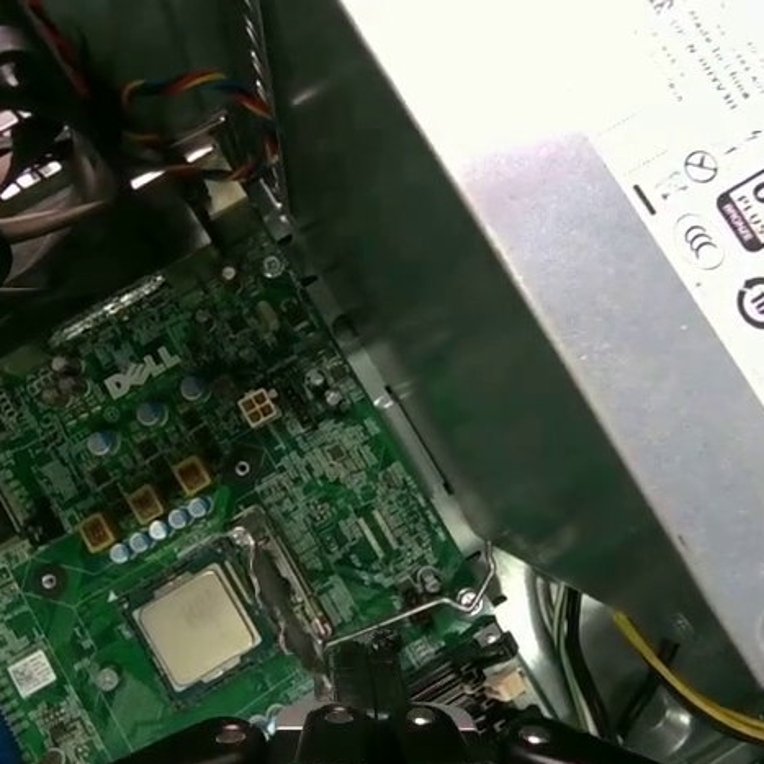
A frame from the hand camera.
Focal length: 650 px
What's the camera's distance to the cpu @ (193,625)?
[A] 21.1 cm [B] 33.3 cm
A
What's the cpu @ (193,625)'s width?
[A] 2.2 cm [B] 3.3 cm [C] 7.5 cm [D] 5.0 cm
B
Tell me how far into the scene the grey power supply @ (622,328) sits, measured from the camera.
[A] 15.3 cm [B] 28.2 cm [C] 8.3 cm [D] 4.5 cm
C
